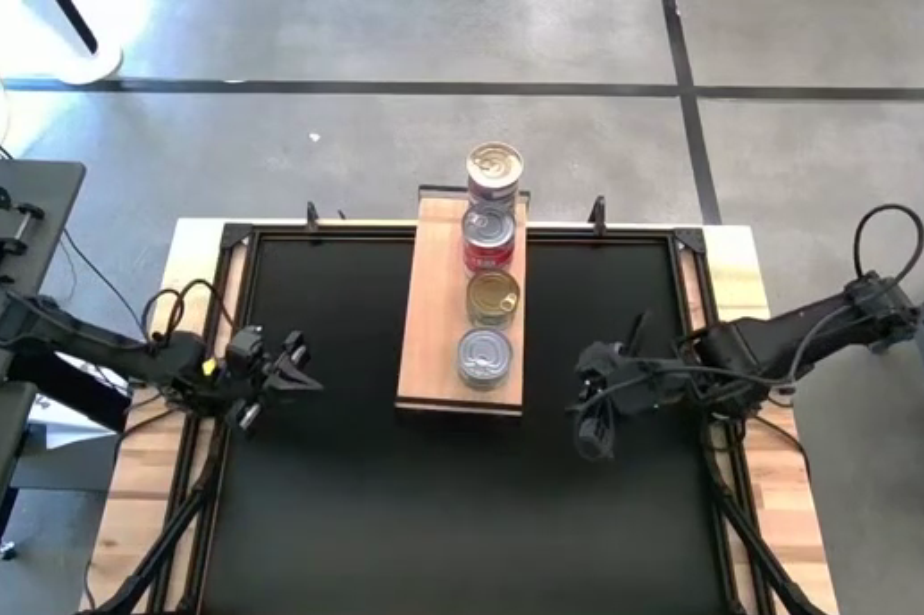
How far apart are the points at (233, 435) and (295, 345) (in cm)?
17.0
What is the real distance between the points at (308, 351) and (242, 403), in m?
0.161
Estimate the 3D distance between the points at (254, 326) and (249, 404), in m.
0.108
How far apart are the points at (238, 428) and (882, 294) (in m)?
0.794
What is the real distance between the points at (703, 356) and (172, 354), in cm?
66.6
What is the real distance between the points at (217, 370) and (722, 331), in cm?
66.5
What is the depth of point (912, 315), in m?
0.692
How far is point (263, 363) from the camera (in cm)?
81.0
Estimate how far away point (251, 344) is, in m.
0.766
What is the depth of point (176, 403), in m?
0.910
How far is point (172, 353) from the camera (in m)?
0.753
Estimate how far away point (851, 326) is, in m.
0.646
